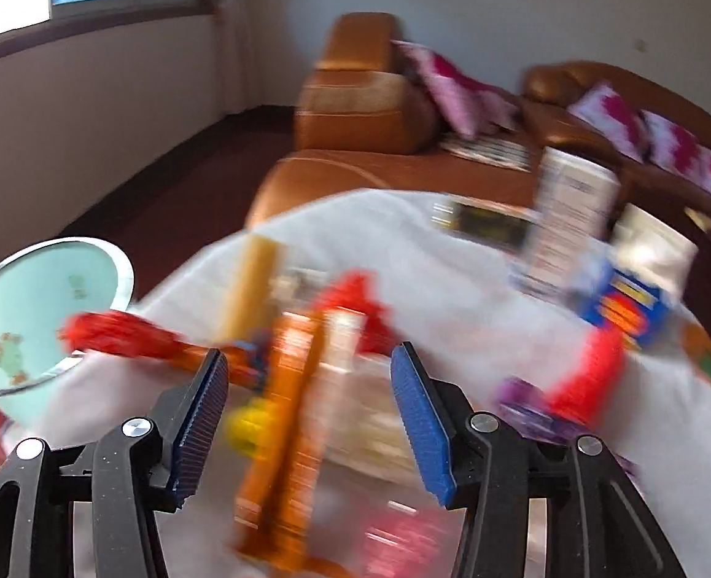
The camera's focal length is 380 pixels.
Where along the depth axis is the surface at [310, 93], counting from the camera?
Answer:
By my estimate, the surface at [310, 93] is 111.7 cm from the camera.
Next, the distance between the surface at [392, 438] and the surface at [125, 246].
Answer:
Measured in 3D, the distance from the surface at [392, 438] to the surface at [125, 246] is 151.0 cm.
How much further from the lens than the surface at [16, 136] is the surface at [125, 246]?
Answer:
How much farther the surface at [125, 246] is than the surface at [16, 136] from the camera: 50.0 cm.
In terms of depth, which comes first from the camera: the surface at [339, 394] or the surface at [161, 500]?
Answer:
In the comparison between the surface at [339, 394] and the surface at [161, 500], the closer to the camera is the surface at [161, 500].
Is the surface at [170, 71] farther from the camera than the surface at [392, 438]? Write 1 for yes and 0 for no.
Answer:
1
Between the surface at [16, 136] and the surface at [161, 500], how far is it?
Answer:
The distance separating the surface at [161, 500] and the surface at [16, 136] is roughly 145.0 cm.
